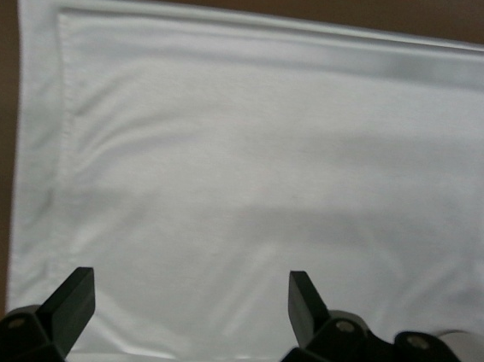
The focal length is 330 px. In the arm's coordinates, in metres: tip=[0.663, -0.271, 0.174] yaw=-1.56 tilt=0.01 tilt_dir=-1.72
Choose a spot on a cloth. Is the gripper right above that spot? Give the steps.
Cloth: at (209, 152)
Going straight down, the gripper lands at: (200, 206)
Offset right in the image ≈ 0.010 m
Offset up in the image ≈ 0.055 m
Image right, in the arm's axes = (cos(yaw), sin(yaw)) = (cos(-1.56), sin(-1.56)) = (0.011, -1.000)
Image up, in the arm's axes = (-sin(yaw), cos(yaw)) = (1.000, 0.011)
Move = offset right * image right + offset up * image up = 0.010 * (0.011, -1.000) + 0.055 * (1.000, 0.011) = (0.055, -0.009) m
Target = tip + move = (0.663, -0.271) + (0.055, -0.009) = (0.718, -0.280) m
Length of the move = sqrt(0.055^2 + (-0.009)^2) = 0.056 m
Lined up (within 0.02 m)? 0.056 >= 0.02, so no
